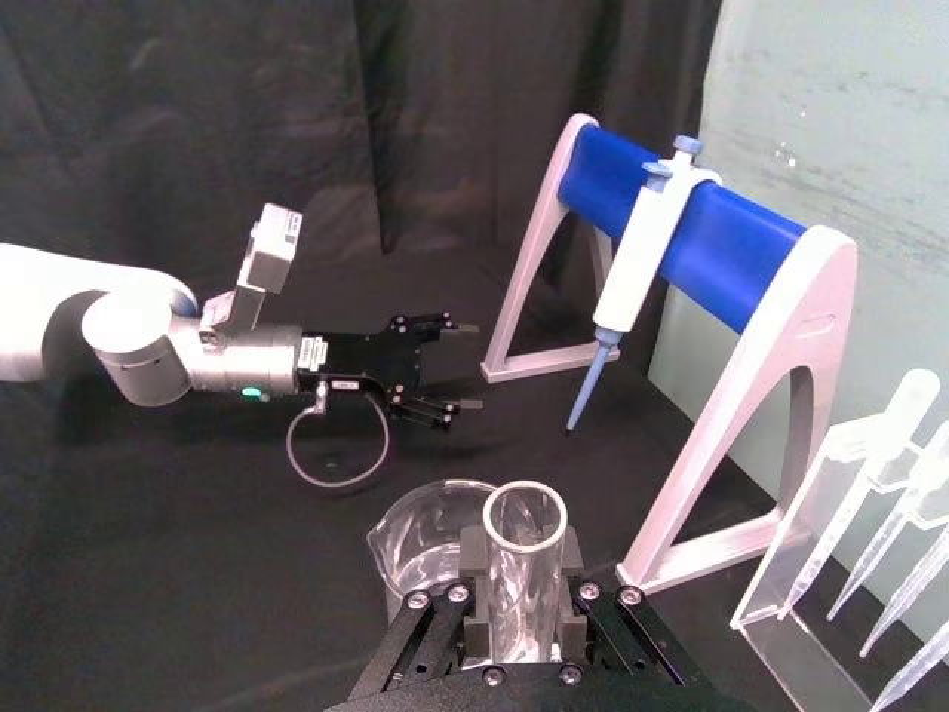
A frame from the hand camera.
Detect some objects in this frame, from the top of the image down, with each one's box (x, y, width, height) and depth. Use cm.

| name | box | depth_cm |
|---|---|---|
| clear plastic pipette | [777, 369, 163, 251] | 27.6 |
| clear glass beaker | [366, 479, 129, 143] | 36.5 |
| clear plastic pipette | [860, 527, 89, 130] | 30.4 |

